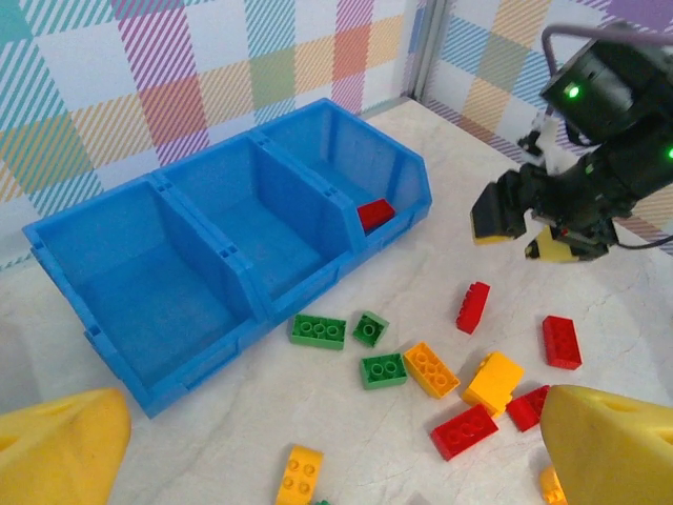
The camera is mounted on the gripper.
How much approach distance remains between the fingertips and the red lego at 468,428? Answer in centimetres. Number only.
23.8
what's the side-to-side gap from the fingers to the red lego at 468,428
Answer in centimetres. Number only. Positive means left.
-14.4
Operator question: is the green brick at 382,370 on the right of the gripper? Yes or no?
yes
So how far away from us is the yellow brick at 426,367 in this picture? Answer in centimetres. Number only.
47.8
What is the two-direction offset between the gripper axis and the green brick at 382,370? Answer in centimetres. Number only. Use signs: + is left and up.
-5.8, -25.1
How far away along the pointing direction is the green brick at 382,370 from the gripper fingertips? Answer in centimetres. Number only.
29.4
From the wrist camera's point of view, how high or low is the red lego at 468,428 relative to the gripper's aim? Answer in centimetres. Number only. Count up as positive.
-28.1
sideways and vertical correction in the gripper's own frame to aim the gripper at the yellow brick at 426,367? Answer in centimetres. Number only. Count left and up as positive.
-11.1, -25.5
